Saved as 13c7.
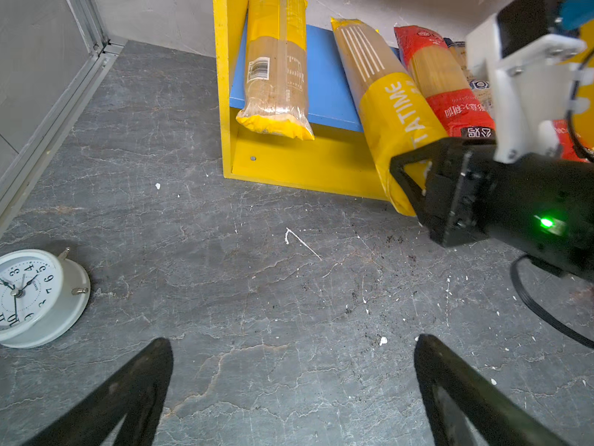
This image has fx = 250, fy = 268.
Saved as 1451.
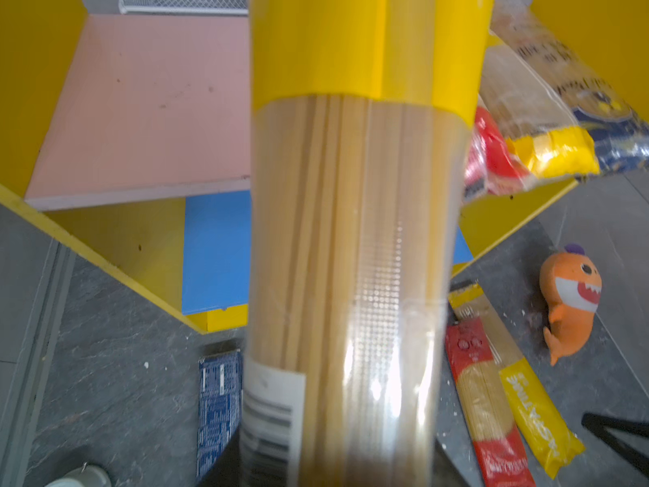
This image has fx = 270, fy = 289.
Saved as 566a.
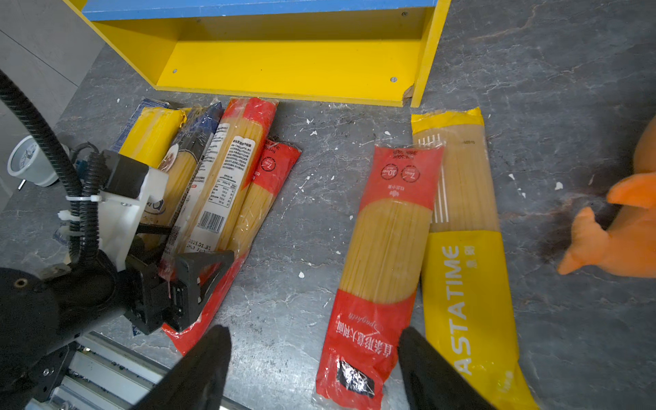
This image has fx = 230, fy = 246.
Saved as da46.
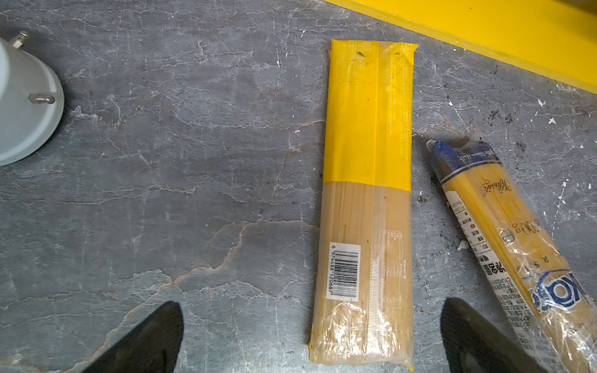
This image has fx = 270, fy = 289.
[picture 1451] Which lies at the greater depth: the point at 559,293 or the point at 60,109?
Looks like the point at 559,293.
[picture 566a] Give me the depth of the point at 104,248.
It's about 20.0 cm away.
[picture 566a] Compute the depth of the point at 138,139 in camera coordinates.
Roughly 35.9 cm.
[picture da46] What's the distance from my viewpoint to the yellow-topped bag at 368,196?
I'd say 21.8 cm.
